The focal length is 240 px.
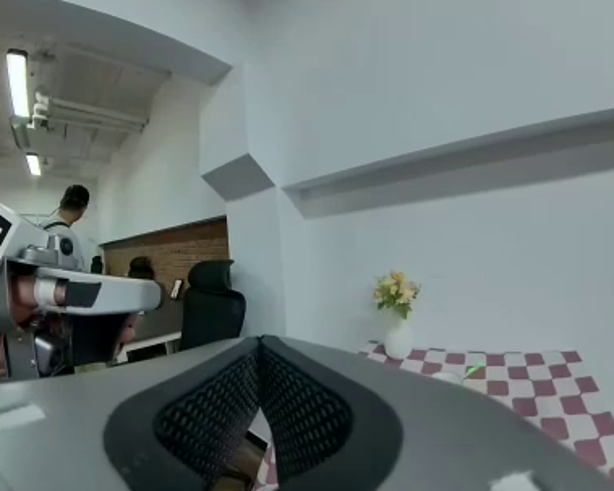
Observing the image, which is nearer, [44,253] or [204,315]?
[44,253]

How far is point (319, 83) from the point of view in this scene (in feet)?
3.128

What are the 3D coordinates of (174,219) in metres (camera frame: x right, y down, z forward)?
(-1.150, -0.213, 1.923)

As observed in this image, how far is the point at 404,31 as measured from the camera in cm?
71.9

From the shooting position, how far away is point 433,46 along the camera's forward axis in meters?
0.674

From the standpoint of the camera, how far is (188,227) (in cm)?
200.6

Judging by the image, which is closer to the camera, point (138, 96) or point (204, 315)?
point (204, 315)

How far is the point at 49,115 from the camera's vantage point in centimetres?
164.3

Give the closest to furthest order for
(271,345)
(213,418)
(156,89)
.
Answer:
(213,418) → (271,345) → (156,89)

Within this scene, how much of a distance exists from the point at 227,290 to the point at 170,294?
4.892 feet

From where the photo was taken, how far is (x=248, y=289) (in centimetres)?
124.5

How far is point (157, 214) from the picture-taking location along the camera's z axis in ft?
7.018

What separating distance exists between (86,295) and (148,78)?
3.172 metres

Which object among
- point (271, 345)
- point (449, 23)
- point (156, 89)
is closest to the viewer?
point (271, 345)

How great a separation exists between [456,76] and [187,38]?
113.2cm

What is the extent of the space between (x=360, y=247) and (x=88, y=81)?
11.183ft

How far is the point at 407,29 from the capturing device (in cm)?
71.1

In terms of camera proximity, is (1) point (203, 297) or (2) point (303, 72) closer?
(2) point (303, 72)

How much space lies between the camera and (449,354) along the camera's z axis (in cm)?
84.6

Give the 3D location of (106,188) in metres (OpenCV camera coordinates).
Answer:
(-3.999, -1.079, 3.834)

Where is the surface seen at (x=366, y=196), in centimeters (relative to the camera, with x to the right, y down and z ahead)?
(26.2, -20.6, 104.8)

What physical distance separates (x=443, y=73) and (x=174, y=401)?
1.008 metres

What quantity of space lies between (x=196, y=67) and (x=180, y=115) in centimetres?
110.3
